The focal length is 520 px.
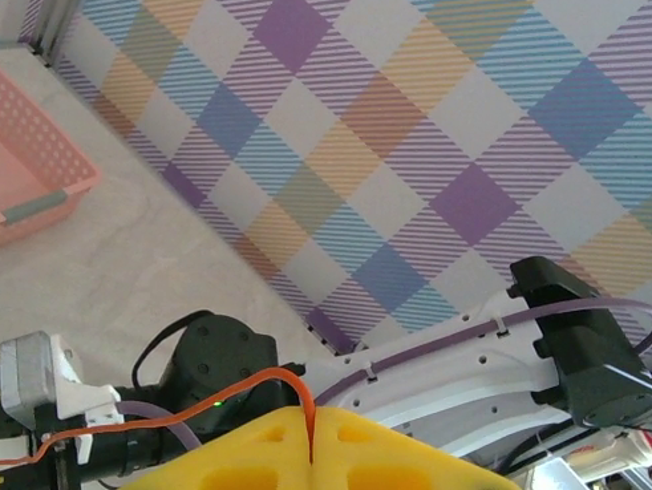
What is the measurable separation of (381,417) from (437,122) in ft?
1.457

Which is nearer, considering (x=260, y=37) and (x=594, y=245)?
(x=594, y=245)

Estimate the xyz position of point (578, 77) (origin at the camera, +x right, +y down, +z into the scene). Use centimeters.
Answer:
(29.6, -19.7, 61.8)

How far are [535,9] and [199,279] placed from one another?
1.787 ft

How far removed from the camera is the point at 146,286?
0.666m

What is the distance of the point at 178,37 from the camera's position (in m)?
0.788

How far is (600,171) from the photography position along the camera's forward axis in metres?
0.649

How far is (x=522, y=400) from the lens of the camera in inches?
16.02

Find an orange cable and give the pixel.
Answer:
(218, 396)

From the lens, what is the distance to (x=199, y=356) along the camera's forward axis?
31.8 centimetres

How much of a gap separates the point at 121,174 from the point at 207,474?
29.96 inches

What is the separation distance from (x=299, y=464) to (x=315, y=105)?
2.353 ft

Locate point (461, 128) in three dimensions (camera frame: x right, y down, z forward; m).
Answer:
(0.177, -0.153, 0.689)

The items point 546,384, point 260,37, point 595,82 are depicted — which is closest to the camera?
point 546,384

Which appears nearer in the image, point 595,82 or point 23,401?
point 23,401

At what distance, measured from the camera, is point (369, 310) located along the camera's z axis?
0.847 meters

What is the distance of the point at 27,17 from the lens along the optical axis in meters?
0.807

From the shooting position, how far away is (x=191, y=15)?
766 millimetres
